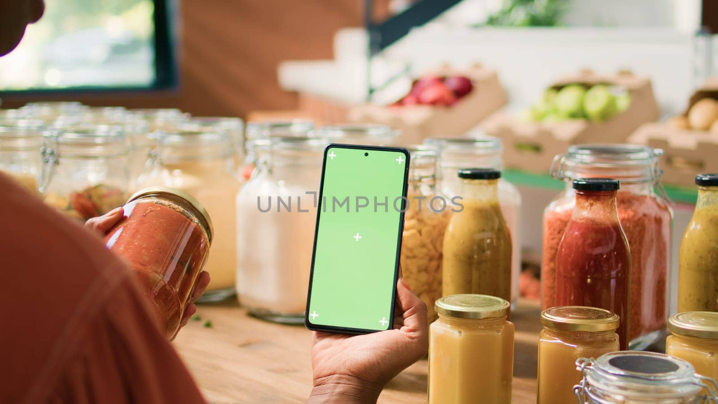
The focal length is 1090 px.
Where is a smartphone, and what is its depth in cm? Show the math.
Pixel: (357, 239)
Opposite edges: (346, 332), (369, 147)
Apparent size = √((369 − 346)² + (332 − 147)²) = 186 px
Physical size ≈ 17.7 cm
Depth = focal length × physical size ÷ apparent size = 1090 × 17.7 ÷ 186 = 103.7 cm
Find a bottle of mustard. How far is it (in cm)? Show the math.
Pixel: (477, 239)
Opposite edges: (477, 292), (479, 168)
Apparent size = √((479 − 477)² + (292 − 168)²) = 124 px
Physical size ≈ 12.1 cm
Depth = focal length × physical size ÷ apparent size = 1090 × 12.1 ÷ 124 = 106.4 cm
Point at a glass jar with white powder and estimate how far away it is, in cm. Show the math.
Pixel: (278, 226)
Opposite edges: (269, 318), (289, 137)
Apparent size = √((289 − 269)² + (318 − 137)²) = 182 px
Physical size ≈ 19.7 cm
Depth = focal length × physical size ÷ apparent size = 1090 × 19.7 ÷ 182 = 118.0 cm
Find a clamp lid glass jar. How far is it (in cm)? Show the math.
Pixel: (633, 221)
Opposite edges: (596, 144), (653, 341)
Apparent size = √((653 − 596)² + (341 − 144)²) = 205 px
Physical size ≈ 19.9 cm
Depth = focal length × physical size ÷ apparent size = 1090 × 19.9 ÷ 205 = 105.8 cm
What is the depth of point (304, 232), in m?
1.173
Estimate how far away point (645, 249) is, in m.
1.045
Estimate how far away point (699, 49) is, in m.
2.095
